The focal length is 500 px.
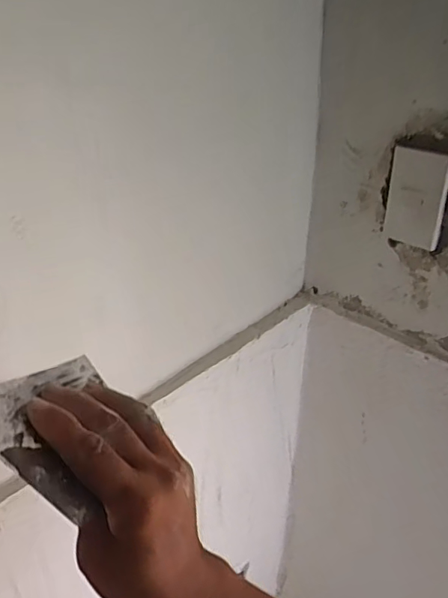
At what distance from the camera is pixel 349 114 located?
25.28 inches

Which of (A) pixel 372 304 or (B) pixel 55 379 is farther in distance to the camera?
(A) pixel 372 304

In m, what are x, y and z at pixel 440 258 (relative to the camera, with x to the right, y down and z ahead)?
(0.275, -0.052, 0.634)

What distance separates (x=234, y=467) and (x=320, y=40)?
64.4 cm

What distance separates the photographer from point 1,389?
0.964ft

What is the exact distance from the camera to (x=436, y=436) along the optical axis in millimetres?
759

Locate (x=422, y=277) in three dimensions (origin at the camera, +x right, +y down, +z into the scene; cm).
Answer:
(26.3, -2.9, 66.1)

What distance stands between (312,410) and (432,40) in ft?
2.003

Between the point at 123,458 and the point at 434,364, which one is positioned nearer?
the point at 123,458

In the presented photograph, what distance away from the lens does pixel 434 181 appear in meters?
0.589

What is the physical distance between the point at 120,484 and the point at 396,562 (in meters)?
0.836

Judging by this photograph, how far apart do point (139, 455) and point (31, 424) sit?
0.064m

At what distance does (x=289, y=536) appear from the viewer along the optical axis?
1.130m

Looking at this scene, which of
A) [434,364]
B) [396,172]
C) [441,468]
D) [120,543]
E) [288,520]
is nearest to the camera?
[120,543]

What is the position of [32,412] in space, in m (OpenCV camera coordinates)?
(-0.110, 0.065, 0.290)

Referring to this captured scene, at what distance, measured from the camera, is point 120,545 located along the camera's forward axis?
28.2 centimetres

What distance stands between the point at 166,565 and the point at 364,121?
1.807 feet

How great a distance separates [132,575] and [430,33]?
22.85 inches

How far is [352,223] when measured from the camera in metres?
0.709

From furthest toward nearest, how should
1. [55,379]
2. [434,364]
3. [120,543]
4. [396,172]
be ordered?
1. [434,364]
2. [396,172]
3. [55,379]
4. [120,543]

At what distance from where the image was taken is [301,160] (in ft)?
2.327

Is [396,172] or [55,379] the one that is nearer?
[55,379]

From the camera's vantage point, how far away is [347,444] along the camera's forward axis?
0.886 m
